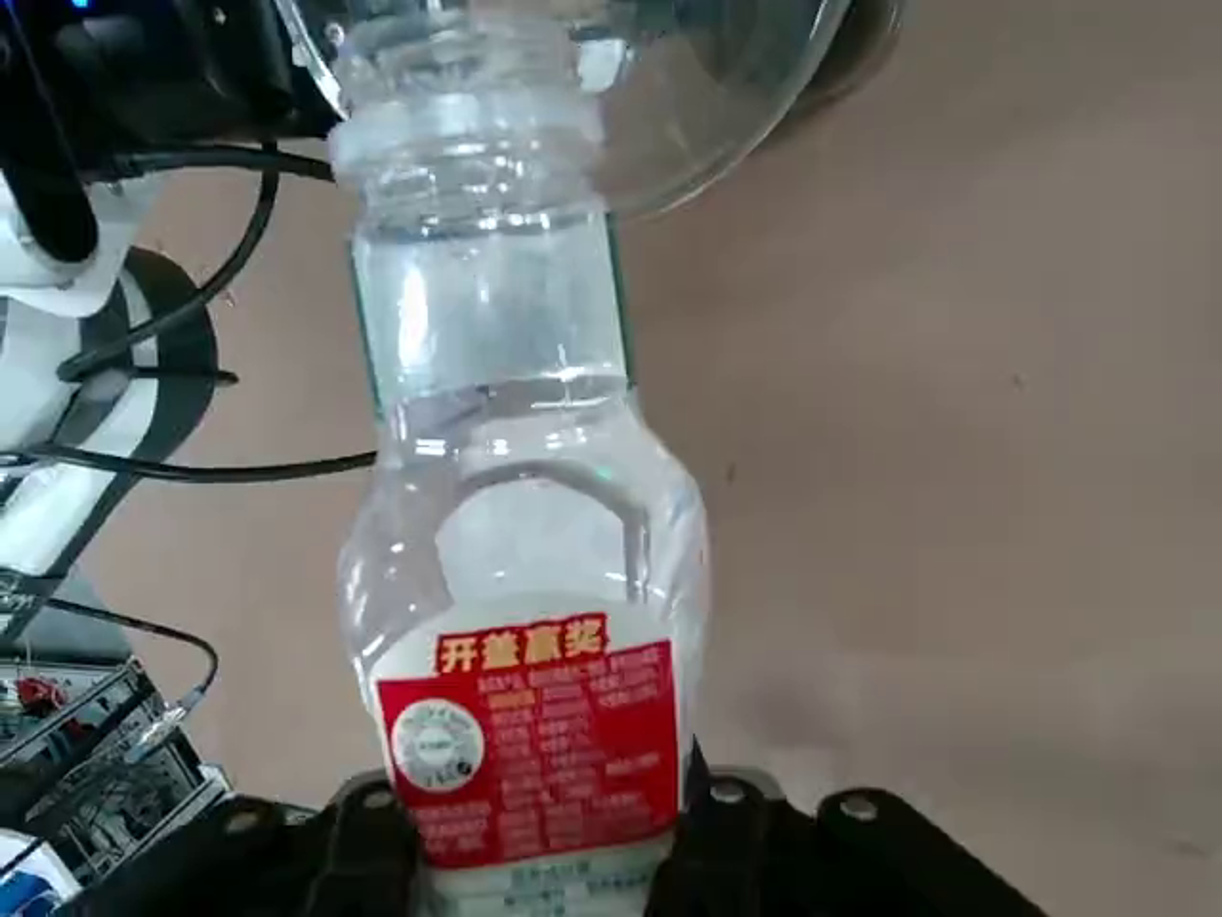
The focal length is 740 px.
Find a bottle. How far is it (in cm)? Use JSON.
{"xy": [524, 564], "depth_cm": 10.0}
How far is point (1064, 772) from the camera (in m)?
0.583
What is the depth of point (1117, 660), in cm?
52.5
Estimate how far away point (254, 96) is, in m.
0.200
